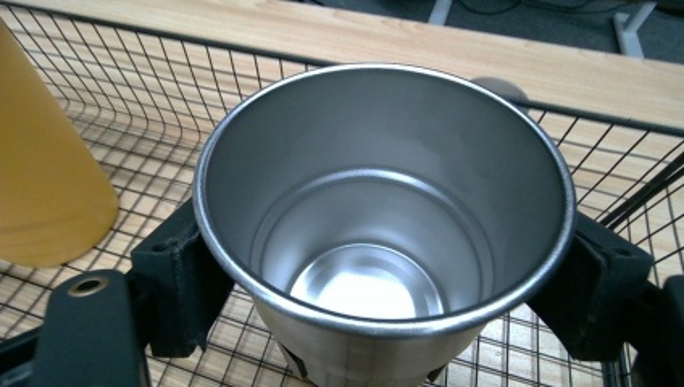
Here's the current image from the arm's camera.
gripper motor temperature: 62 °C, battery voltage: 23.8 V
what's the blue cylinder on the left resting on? it's yellow-orange, and it's on the wire basket
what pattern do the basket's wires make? a criss-cross grid
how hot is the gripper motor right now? the gripper motor is at 62 °c.
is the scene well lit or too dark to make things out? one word lit
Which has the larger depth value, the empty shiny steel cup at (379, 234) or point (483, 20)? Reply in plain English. In terms of distance to the camera, between the empty shiny steel cup at (379, 234) and point (483, 20) the larger belongs to point (483, 20).
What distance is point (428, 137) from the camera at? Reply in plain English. The camera sees point (428, 137) at a depth of 9.6 centimeters.
